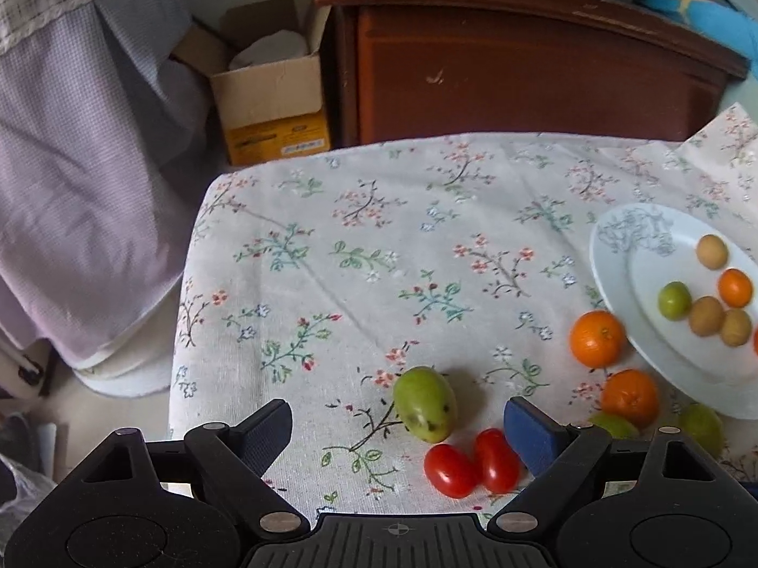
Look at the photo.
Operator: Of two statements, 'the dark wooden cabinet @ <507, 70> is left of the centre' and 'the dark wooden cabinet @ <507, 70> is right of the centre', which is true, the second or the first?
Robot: the second
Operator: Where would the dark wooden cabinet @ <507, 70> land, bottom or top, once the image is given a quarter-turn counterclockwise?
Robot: top
